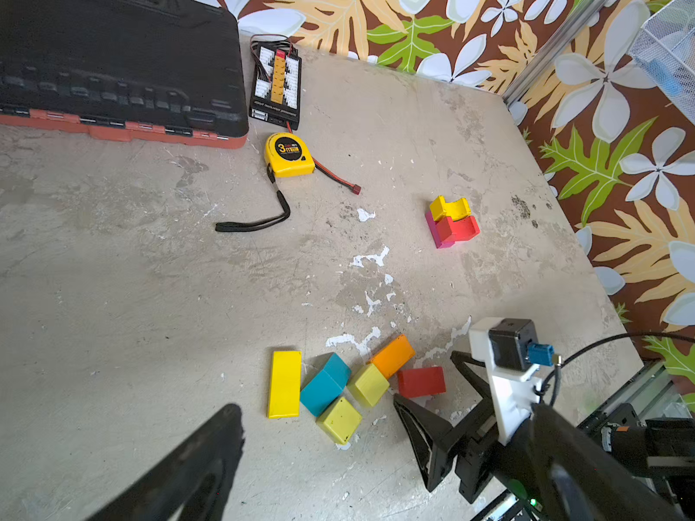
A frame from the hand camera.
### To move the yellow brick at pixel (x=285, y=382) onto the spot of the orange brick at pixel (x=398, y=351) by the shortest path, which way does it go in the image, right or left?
right

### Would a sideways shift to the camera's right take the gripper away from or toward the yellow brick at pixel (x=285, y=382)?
away from

